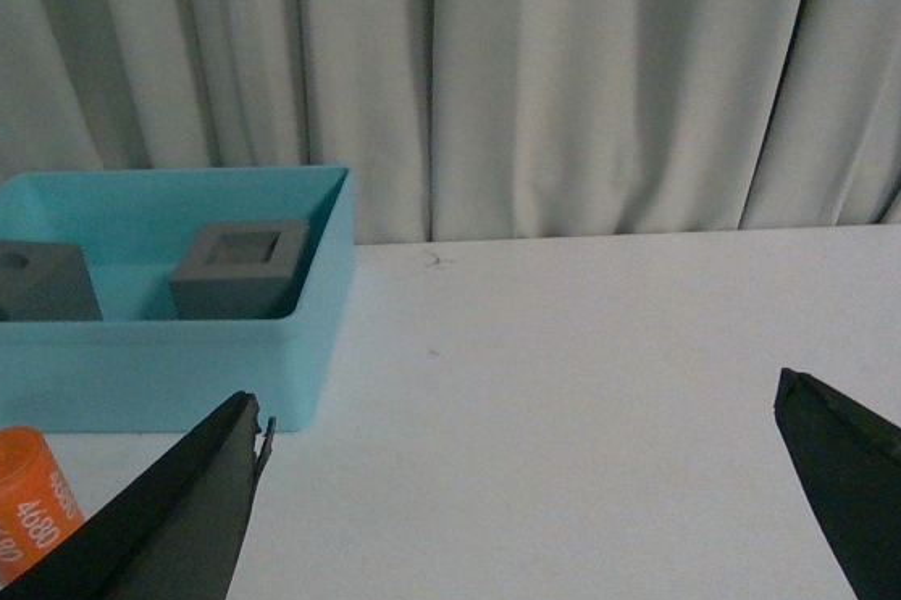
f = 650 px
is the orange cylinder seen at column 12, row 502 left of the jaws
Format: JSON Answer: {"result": true}
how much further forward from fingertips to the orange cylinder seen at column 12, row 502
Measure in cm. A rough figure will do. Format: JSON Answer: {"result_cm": 14}
